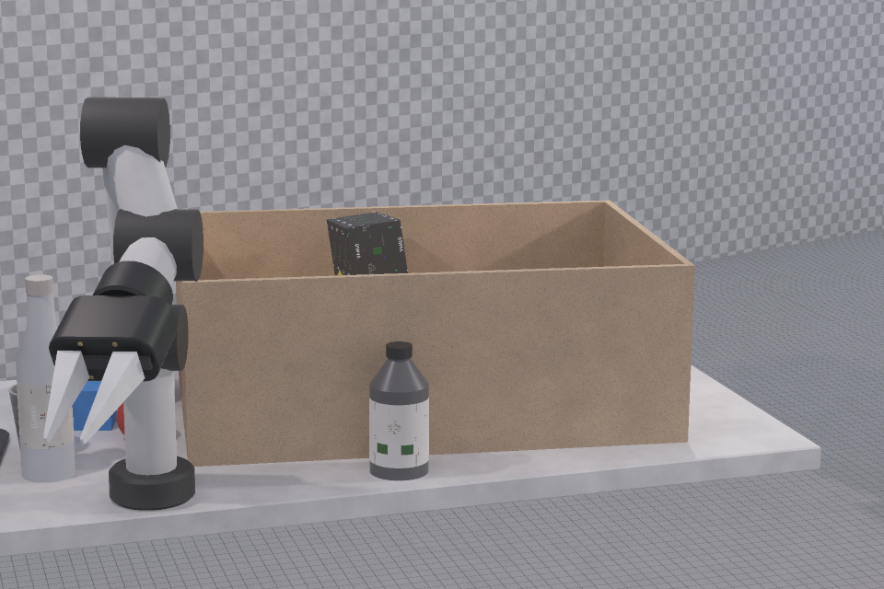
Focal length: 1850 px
Which has the larger distance to the camera, the surface at x=51, y=380 or the surface at x=447, y=257?
the surface at x=447, y=257
Can you estimate how far the bottle at x=37, y=391 is from the surface at x=307, y=320? [feet]
1.0 ft
Is the camera closer to the surface at x=508, y=261 than to the surface at x=236, y=454?
no
